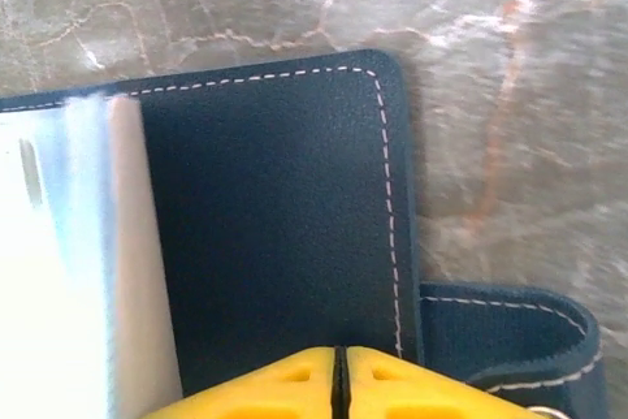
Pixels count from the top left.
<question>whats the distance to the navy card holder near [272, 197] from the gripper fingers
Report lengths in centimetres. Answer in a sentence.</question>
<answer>The gap from the gripper tips to the navy card holder near [272, 197] is around 3.5 centimeters.</answer>
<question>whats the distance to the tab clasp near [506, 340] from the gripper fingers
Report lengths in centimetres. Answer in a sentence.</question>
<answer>The gap from the gripper tips to the tab clasp near [506, 340] is around 3.0 centimeters.</answer>
